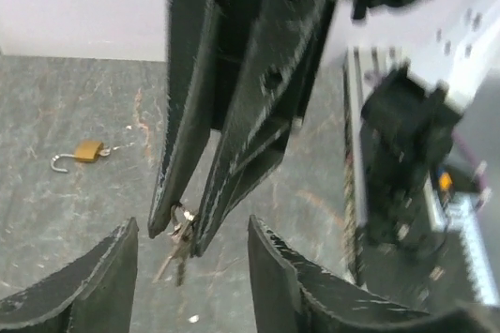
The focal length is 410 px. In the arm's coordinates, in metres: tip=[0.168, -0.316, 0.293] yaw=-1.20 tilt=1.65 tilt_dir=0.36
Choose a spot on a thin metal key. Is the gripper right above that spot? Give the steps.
Thin metal key: pixel (182, 232)
Where the gripper would land: below the picture
Gap right in the picture ≈ -0.009 m
Gap up in the picture ≈ 0.020 m
Picture right, in the arm's axes = (cos(yaw), sin(yaw)) = (cos(-1.20), sin(-1.20)) = (0.362, -0.932)
Picture up, in the arm's axes = (-sin(yaw), cos(yaw)) = (0.932, 0.362)
Move = gap right × picture right + gap up × picture up = -0.009 × (0.362, -0.932) + 0.020 × (0.932, 0.362) = (0.015, 0.016) m
Target = tip + move = (0.168, -0.316) + (0.015, 0.016) = (0.183, -0.300) m
Length of the move = √(0.015² + 0.016²) = 0.022 m
Lined up (within 0.02 m)? 0.022 ≥ 0.02, so no
